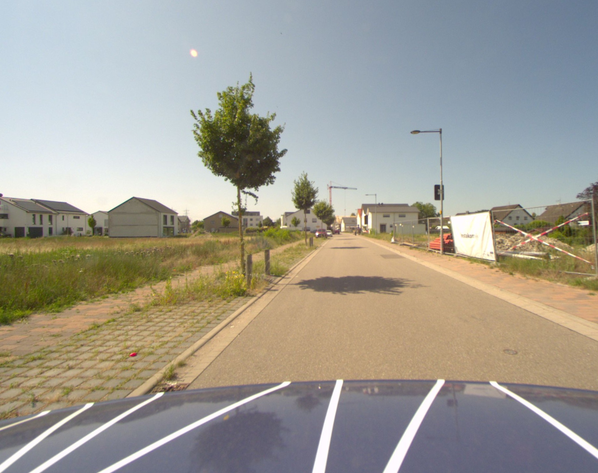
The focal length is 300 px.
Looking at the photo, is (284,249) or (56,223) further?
(56,223)

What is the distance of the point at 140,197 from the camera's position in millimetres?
76955

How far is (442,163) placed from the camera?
14.3 metres

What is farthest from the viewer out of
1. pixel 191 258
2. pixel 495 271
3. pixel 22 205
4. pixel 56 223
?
pixel 56 223

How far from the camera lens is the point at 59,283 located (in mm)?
7094

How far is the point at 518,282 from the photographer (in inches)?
295

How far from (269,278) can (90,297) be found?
14.6 ft

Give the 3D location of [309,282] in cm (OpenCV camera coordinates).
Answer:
(41, 144, 957)

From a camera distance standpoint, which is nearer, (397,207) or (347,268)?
(347,268)

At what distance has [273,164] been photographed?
8823 mm

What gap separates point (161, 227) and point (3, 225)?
29.9 meters

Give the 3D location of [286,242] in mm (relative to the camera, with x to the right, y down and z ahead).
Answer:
(-966, 549, 31164)

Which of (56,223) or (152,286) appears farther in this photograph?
(56,223)

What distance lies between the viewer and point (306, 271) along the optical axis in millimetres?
11896

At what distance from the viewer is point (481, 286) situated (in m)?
7.24

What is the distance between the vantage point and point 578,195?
36.5 metres

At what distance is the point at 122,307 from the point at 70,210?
93.9m

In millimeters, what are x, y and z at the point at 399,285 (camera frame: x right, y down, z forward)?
(2891, 1383, 8157)

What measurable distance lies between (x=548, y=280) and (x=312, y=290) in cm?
625

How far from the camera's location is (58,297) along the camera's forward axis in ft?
22.7

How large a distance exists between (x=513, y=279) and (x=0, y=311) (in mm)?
11252

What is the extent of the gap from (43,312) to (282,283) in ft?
17.5

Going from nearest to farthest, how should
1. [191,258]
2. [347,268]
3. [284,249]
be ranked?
[347,268] → [191,258] → [284,249]
